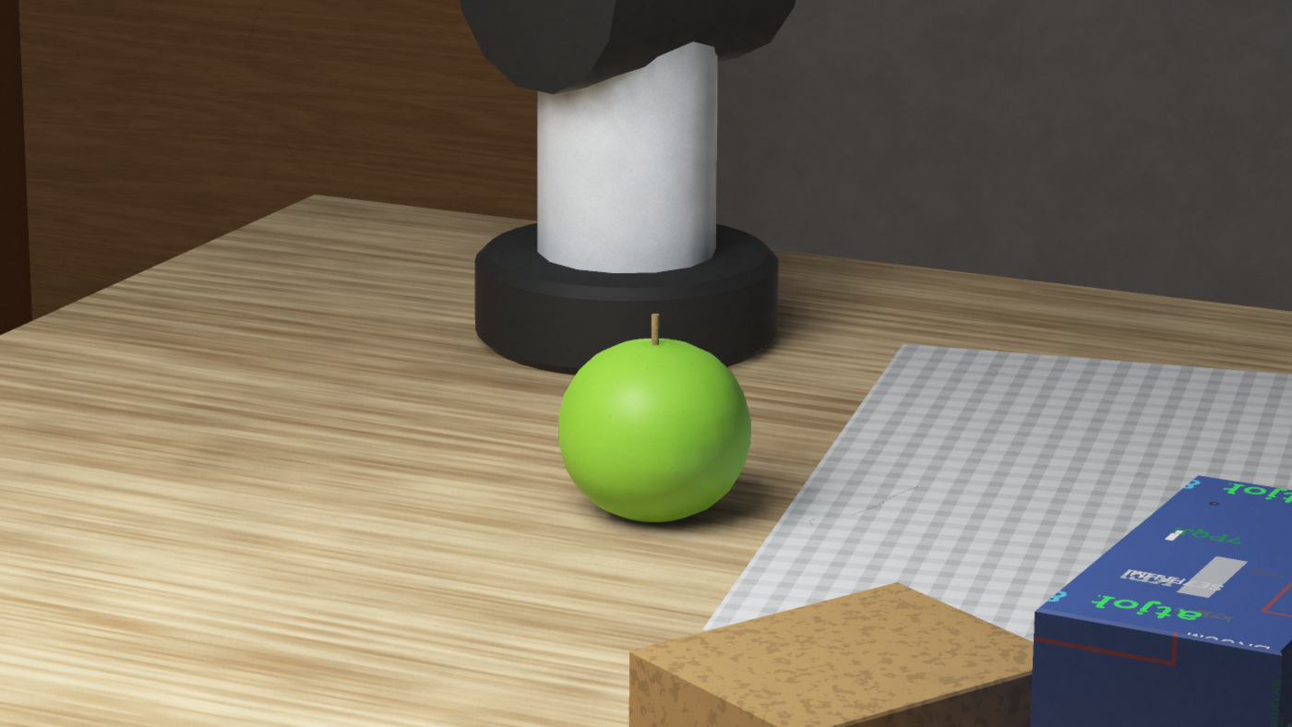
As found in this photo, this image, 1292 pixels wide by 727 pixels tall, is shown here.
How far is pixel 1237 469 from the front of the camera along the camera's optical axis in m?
1.272

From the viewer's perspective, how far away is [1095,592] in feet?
3.098

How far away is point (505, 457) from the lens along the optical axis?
128.0 centimetres

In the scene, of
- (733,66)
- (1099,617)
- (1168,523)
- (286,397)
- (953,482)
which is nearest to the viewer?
(1099,617)

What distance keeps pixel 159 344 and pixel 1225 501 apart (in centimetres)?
52.7

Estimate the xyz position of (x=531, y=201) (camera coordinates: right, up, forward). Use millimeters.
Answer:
(-76, 106, 2421)

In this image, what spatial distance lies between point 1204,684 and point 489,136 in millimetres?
1541

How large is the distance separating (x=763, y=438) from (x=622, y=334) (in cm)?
8.7

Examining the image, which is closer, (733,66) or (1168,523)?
(1168,523)

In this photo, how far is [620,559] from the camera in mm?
1180

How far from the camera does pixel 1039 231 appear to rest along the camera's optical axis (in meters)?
3.610

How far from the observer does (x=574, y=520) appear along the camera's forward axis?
1.216 m

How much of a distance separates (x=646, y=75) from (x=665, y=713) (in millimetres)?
409

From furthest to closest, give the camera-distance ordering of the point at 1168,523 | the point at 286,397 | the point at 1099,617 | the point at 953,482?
the point at 286,397, the point at 953,482, the point at 1168,523, the point at 1099,617

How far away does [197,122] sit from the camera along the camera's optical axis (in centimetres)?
251.2

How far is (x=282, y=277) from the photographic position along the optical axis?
1.505 meters

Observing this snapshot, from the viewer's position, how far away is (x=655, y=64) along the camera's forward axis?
4.461 feet

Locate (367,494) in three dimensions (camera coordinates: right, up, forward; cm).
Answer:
(-9.4, -4.4, 124.0)

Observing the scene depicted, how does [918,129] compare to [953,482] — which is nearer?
[953,482]

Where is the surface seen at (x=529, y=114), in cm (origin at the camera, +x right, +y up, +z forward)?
(-7.6, 16.2, 240.5)

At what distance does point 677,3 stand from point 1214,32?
226.9cm

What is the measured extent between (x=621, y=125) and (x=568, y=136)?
0.073 ft

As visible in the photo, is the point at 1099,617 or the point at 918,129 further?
the point at 918,129
